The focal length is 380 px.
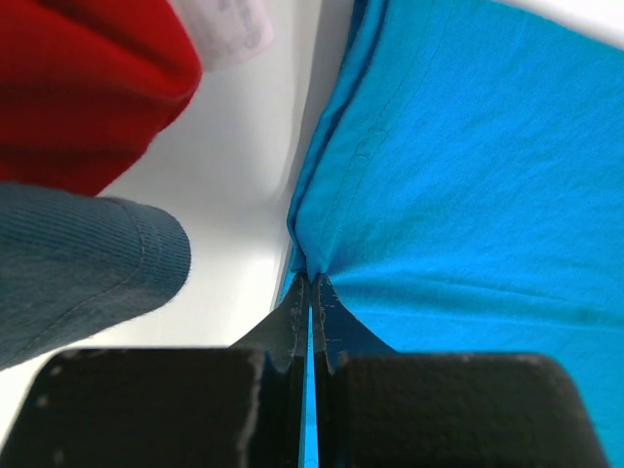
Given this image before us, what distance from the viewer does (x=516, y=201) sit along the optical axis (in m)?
0.162

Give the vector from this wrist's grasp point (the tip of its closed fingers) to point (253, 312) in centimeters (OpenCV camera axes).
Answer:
(-2.8, 1.9, 2.8)

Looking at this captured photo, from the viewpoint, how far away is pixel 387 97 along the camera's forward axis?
0.426 ft

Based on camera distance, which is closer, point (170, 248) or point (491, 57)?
point (170, 248)

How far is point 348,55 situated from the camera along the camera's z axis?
12.1cm

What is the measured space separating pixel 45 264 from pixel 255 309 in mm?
128

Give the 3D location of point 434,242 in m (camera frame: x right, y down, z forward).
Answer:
(0.051, 0.004, 0.164)

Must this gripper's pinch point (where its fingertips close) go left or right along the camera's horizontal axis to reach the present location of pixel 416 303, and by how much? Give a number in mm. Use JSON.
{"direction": "right", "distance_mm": 50}

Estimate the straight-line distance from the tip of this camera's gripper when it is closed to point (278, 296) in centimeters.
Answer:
3.1

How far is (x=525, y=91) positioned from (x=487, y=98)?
14 millimetres

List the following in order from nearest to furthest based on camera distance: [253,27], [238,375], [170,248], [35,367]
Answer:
[238,375]
[170,248]
[253,27]
[35,367]

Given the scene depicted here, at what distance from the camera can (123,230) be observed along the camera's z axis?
6.5 centimetres

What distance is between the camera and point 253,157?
0.451 feet

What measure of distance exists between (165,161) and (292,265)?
6.4 centimetres

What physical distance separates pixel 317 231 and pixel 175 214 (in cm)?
5.5

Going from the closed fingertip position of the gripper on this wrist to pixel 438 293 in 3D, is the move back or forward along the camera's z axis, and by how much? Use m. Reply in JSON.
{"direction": "forward", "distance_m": 0.033}

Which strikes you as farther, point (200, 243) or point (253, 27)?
point (200, 243)

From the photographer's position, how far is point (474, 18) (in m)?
0.119

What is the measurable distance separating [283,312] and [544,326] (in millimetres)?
171

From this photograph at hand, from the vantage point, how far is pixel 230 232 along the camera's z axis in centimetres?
15.3

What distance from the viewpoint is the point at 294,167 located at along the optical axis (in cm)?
14.1

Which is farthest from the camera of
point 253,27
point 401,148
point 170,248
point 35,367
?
point 35,367

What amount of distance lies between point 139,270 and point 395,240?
4.34 inches

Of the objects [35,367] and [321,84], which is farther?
[35,367]

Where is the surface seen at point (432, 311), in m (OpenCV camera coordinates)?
(0.056, 0.038, 0.185)

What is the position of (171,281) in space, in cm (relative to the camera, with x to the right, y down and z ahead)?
(-3.1, 1.0, 8.1)

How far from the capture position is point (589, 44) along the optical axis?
131 mm
